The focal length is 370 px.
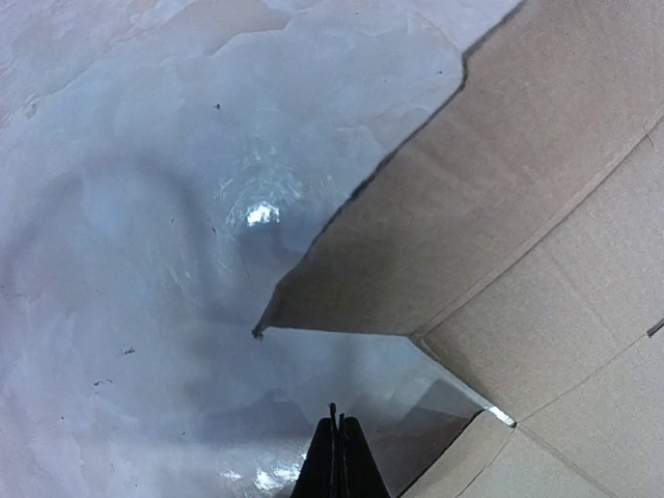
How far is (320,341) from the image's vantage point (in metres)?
0.111

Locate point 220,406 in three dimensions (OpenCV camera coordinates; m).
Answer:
(-0.036, 0.050, 0.106)

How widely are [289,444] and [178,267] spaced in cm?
6.8

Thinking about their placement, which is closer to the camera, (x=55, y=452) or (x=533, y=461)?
(x=55, y=452)

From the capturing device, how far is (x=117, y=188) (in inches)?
3.98

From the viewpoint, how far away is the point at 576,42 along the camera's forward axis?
12.0cm

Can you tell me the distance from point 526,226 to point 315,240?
0.075 m

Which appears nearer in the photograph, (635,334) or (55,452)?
(55,452)

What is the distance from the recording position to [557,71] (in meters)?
0.118

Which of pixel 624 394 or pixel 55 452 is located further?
pixel 624 394

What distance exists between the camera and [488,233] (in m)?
0.117

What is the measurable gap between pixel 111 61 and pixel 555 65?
17.0 centimetres

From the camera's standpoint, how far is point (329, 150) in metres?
0.111

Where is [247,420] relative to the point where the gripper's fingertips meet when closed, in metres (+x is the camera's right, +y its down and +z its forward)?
(-0.029, 0.004, 0.013)

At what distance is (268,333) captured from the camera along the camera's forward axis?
0.108 meters

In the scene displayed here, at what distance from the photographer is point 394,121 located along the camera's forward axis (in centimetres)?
11.4

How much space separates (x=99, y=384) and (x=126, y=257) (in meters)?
0.045

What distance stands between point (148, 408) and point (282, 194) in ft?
0.271

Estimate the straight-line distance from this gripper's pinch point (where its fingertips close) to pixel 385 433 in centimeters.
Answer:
2.8

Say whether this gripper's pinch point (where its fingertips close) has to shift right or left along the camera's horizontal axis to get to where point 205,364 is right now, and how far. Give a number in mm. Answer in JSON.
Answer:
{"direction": "left", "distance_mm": 41}

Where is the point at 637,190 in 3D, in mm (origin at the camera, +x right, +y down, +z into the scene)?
(135, -26, 122)

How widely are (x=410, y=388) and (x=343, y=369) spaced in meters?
0.024

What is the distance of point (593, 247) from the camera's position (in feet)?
0.399

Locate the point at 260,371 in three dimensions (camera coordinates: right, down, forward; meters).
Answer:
(-0.022, 0.038, 0.108)

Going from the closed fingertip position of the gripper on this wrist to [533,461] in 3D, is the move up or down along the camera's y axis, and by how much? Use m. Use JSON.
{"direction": "down", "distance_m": 0.040}
